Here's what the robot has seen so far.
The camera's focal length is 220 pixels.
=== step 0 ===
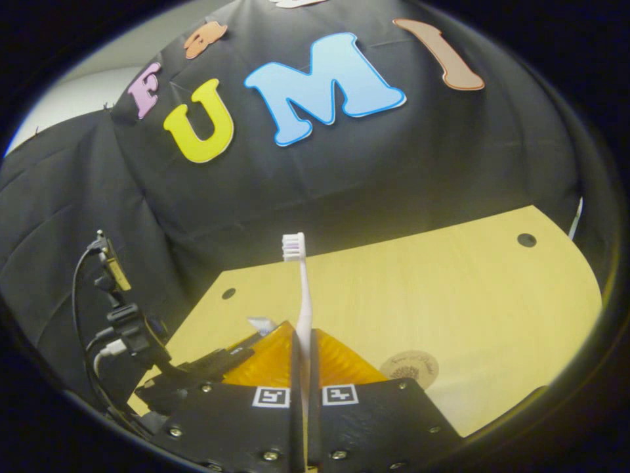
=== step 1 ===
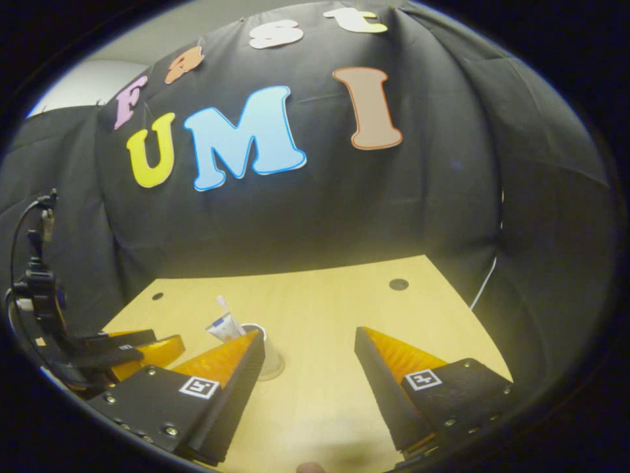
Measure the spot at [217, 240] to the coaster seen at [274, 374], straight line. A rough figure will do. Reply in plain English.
As the crow flies, the spot at [217, 240] to the coaster seen at [274, 374] is 0.54 meters.
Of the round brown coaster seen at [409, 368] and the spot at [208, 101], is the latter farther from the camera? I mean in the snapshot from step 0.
Yes
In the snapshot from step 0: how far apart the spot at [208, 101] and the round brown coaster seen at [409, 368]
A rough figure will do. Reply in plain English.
The real-world distance between the spot at [208, 101] and the round brown coaster seen at [409, 368] is approximately 0.92 meters.
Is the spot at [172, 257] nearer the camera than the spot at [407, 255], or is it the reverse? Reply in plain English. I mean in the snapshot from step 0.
Comparing how far the spot at [172, 257] and the spot at [407, 255] are from the camera, the nearer is the spot at [407, 255].
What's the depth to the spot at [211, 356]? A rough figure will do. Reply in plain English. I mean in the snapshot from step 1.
The image puts the spot at [211, 356] at a depth of 0.09 meters.
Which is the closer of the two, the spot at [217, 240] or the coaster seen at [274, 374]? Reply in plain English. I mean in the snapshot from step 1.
Comparing the spot at [217, 240] and the coaster seen at [274, 374], the smaller distance from the camera belongs to the coaster seen at [274, 374].
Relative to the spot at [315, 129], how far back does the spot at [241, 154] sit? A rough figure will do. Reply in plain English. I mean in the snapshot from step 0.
The camera's distance to the spot at [241, 154] is greater than its distance to the spot at [315, 129] by 0.10 meters.
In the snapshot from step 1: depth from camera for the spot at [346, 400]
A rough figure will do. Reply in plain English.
The distance from the camera to the spot at [346, 400] is 0.24 meters.
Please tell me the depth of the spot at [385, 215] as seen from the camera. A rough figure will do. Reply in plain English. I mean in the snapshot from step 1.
In camera coordinates, the spot at [385, 215] has a depth of 0.60 meters.
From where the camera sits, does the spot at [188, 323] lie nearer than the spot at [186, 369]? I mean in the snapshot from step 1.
No
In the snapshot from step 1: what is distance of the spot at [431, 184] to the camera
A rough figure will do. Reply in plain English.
The spot at [431, 184] lies at roughly 0.54 meters from the camera.
